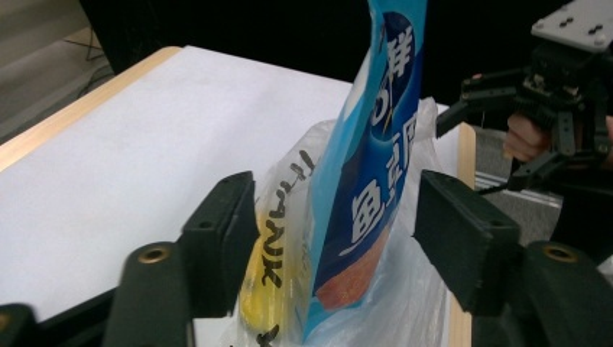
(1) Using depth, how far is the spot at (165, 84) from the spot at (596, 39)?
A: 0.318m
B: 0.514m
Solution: B
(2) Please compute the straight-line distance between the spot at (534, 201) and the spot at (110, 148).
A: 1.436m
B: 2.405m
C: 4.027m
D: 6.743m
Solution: A
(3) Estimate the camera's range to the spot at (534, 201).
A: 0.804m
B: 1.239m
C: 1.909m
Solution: B
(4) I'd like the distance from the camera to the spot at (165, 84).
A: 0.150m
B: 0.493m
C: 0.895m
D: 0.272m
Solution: B
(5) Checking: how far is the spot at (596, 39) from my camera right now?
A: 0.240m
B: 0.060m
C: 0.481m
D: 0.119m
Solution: A
